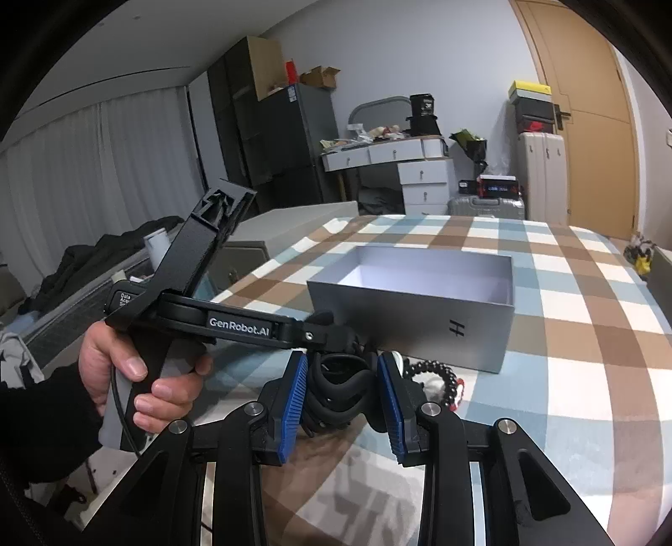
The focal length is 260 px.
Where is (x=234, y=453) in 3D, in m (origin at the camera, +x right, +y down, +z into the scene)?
(-0.029, 0.043, 0.056)

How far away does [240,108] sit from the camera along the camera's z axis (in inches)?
78.55

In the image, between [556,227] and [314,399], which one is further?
[556,227]

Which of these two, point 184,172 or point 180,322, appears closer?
point 180,322

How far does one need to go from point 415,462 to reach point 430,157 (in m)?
1.789

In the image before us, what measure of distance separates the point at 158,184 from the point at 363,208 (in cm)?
256.3

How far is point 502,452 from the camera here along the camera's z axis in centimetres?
5.2

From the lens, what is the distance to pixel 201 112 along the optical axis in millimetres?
2210

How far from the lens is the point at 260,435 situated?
0.068 metres

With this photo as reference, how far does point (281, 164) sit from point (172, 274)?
2.281 meters

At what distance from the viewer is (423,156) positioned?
4.847 ft

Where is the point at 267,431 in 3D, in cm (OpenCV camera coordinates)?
(-2.3, 4.3, 7.0)

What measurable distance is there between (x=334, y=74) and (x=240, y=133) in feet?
3.679

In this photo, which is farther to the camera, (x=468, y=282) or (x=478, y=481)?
(x=468, y=282)

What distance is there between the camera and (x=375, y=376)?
11.2 centimetres

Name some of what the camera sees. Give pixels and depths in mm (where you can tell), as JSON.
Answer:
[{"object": "beaded bracelet", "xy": [437, 378]}, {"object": "grey box", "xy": [412, 311], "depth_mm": 194}]

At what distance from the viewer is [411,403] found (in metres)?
0.082

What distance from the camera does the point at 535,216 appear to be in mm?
1218
